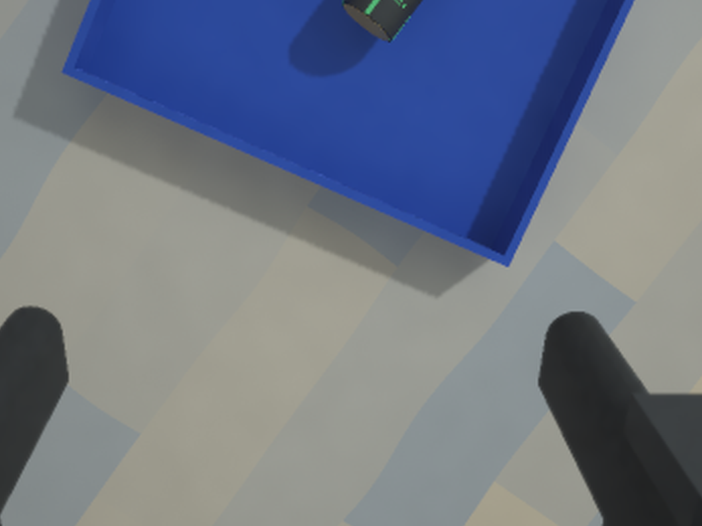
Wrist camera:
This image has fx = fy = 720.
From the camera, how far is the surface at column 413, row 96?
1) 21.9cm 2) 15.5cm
1

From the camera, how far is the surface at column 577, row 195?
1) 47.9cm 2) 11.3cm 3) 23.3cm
3

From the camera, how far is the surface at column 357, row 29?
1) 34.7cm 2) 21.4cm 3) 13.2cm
2

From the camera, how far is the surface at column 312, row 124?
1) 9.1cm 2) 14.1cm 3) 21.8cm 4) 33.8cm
3

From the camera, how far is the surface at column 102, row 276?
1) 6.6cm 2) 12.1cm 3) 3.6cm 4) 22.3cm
4

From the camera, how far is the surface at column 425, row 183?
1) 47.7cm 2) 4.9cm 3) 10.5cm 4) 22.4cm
4

